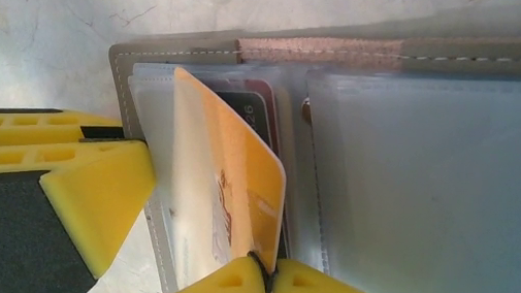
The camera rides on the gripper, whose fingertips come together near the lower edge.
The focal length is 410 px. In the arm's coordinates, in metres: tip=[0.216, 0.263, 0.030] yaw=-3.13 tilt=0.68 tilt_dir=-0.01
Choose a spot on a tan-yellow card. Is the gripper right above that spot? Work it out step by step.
Tan-yellow card: at (231, 175)
Going straight down, the gripper lands at: (312, 240)
Error right in the picture ≈ -0.019 m
Error up in the picture ≈ 0.018 m
Picture right, in the arm's axes = (cos(yaw), sin(yaw)) = (cos(-3.13), sin(-3.13)) = (-1.000, -0.012)
Picture up, in the arm's axes = (-sin(yaw), cos(yaw)) = (0.012, -1.000)
Move = error right × picture right + error up × picture up = -0.019 × (-1.000, -0.012) + 0.018 × (0.012, -1.000) = (0.019, -0.018) m
Goal = tip + move = (0.216, 0.263) + (0.019, -0.018) = (0.235, 0.245) m
Length of the move = √(0.019² + (-0.018)²) = 0.026 m
Lined up (within 0.02 m)? 0.026 ≥ 0.02, so no
